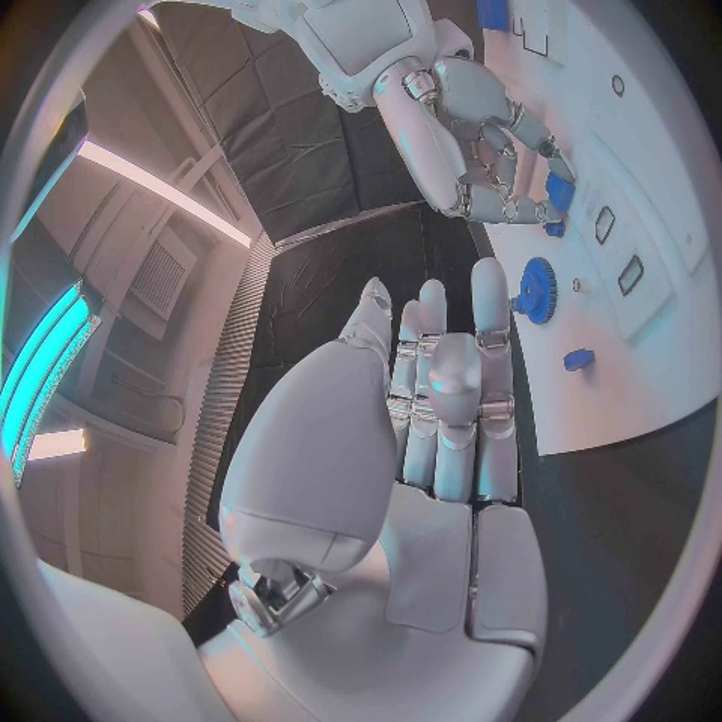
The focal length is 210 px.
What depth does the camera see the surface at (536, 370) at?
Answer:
about 0.21 metres
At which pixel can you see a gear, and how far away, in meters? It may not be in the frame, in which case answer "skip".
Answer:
(536, 286), 0.16 metres
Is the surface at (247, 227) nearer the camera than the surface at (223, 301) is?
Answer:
no
